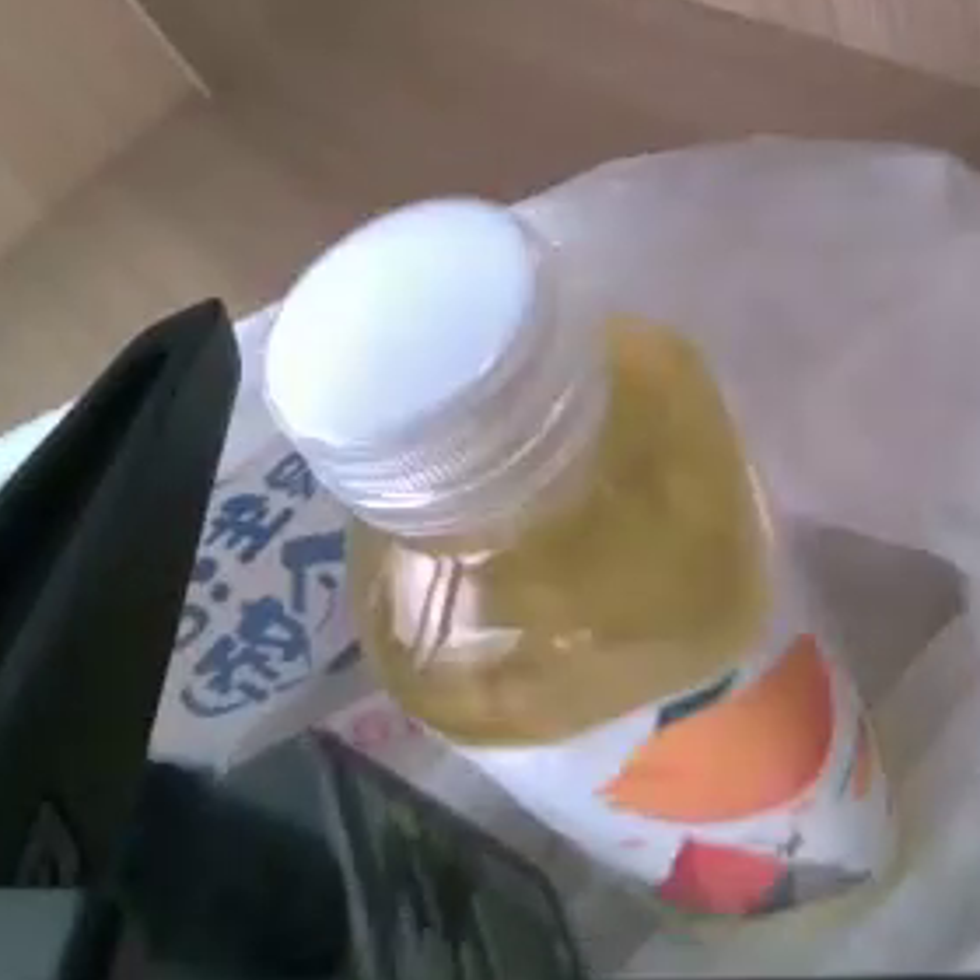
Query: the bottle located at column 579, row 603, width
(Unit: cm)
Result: about 6 centimeters
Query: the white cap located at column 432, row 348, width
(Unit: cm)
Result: about 4 centimeters
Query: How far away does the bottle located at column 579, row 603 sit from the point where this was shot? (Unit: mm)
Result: about 151 millimeters
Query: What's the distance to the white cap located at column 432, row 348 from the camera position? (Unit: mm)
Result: about 133 millimeters
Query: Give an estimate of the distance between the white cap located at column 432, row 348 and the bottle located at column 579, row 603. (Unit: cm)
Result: about 4 centimeters
